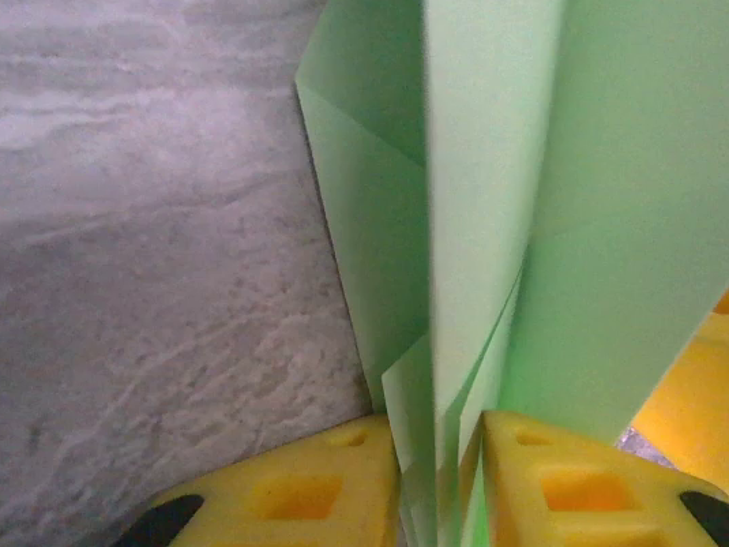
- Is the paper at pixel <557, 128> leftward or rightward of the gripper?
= right
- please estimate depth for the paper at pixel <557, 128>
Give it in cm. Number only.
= 7.5
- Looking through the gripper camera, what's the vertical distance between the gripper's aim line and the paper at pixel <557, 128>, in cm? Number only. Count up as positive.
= +5.3
